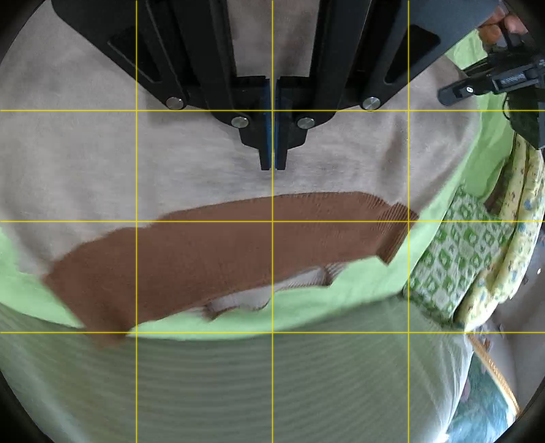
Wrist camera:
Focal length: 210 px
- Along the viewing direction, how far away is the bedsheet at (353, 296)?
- Estimated at 28.2 cm.
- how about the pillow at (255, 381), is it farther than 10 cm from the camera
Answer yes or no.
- yes
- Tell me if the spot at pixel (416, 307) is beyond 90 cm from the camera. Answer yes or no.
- no
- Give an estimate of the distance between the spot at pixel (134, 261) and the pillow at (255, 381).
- approx 15.1 cm
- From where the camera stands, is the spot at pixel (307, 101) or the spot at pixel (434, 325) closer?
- It's the spot at pixel (307, 101).
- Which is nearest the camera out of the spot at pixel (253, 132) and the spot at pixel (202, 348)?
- The spot at pixel (253, 132), by the look of it.
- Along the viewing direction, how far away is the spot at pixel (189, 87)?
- I'd say 6.4 cm.
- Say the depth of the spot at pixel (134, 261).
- It's about 12.8 cm away.
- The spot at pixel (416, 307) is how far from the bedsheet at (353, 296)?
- My estimate is 22.7 cm.
